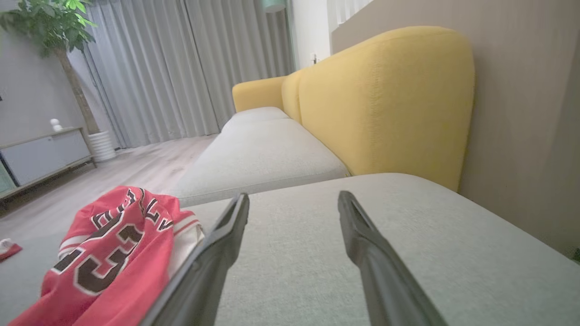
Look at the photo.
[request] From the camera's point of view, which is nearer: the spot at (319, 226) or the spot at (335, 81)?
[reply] The spot at (319, 226).
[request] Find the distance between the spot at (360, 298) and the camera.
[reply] 8.7 inches.
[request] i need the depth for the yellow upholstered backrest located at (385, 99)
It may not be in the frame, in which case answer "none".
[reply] 21.9 inches.
